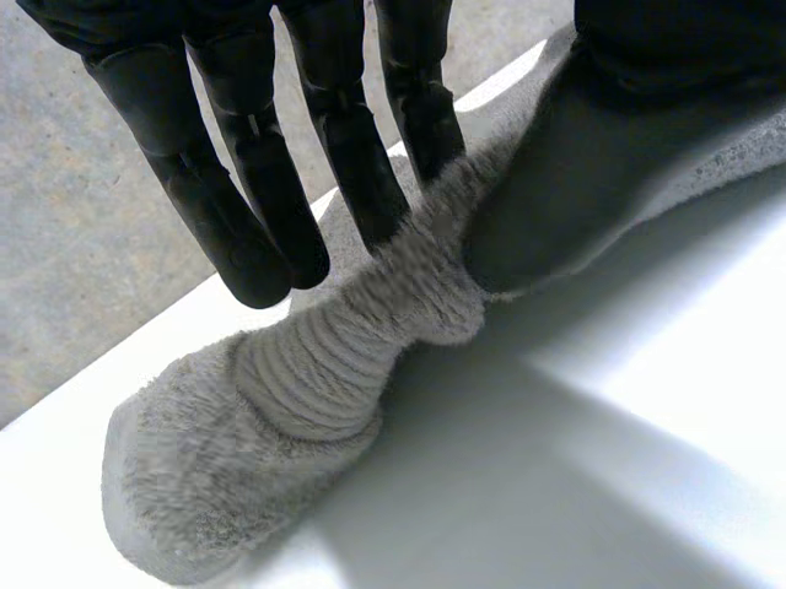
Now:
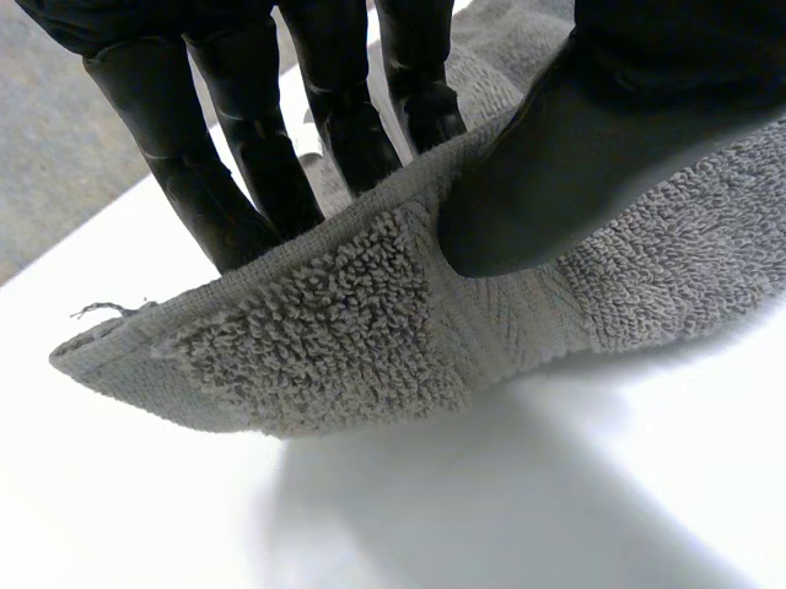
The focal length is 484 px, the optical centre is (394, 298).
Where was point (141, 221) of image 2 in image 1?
[162, 343]
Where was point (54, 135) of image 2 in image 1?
[96, 268]
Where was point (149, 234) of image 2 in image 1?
[166, 356]
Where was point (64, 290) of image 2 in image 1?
[81, 410]
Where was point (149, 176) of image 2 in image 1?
[177, 301]
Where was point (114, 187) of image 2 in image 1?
[145, 312]
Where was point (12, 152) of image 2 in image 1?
[59, 284]
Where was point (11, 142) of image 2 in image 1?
[59, 275]
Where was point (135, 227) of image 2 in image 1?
[156, 349]
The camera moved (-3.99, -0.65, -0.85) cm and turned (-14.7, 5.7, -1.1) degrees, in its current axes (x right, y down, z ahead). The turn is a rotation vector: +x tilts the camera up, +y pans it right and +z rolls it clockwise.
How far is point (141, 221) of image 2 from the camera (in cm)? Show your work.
Same point in image 1: (162, 343)
Lens distortion: small
Without the rotation = (162, 343) rotated by (14.7, -5.7, 1.1) degrees = (97, 212)
Disparity in x = 97 − 141 = -44 px
Pixels from centre = 97 − 394 = -297 px
Depth = (focal length × move right − pixels from centre × move ahead) / disparity = (484 × (-3.99) − (-297) × (-0.85)) / (-44) = (-1931.16 − 252.45) / (-44) = -2183.61 / (-44) = 49.6 cm
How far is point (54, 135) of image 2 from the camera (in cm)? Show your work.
Same point in image 1: (96, 268)
Lens distortion: small
Without the rotation = (96, 268) rotated by (14.7, -5.7, 1.1) degrees = (8, 124)
Disparity in x = 8 − 54 = -46 px
Pixels from centre = 8 − 394 = -386 px
Depth = (focal length × move right − pixels from centre × move ahead) / disparity = (484 × (-3.99) − (-386) × (-0.85)) / (-46) = (-1931.16 − 328.1) / (-46) = -2259.26 / (-46) = 49.1 cm
